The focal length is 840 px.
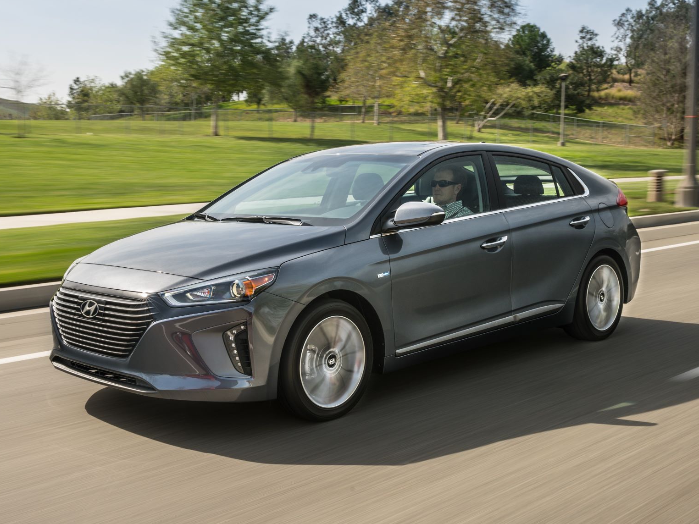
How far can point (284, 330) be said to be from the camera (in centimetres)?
442

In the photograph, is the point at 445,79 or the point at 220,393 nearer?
the point at 220,393

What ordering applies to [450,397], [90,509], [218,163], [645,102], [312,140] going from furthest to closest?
[645,102] → [312,140] → [218,163] → [450,397] → [90,509]

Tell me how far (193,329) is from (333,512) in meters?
1.19

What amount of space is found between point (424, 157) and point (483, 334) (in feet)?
4.09

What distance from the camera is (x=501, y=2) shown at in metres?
31.3

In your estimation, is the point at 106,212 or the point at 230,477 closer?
the point at 230,477

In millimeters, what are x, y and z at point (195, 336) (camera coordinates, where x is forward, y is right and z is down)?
(4244, -777, 375)

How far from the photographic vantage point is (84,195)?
18959 millimetres

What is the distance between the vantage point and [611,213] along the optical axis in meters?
6.86

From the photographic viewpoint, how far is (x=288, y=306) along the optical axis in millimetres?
4412

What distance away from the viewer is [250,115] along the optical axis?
60089 millimetres

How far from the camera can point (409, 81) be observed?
32.3 m

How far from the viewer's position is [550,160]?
6640 millimetres

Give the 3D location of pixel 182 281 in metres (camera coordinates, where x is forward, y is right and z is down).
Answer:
(4.33, -0.86, 0.10)

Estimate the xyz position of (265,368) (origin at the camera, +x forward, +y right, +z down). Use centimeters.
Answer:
(438, -44, 55)

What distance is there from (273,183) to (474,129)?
2187 inches

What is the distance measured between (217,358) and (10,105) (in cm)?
4288

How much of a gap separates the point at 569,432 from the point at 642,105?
71.8m

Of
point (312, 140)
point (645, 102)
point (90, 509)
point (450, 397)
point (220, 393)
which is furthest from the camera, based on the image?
point (645, 102)

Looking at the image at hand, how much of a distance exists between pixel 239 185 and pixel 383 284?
1.99 m

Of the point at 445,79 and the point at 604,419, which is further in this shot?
the point at 445,79

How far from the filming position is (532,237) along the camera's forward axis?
6.01m
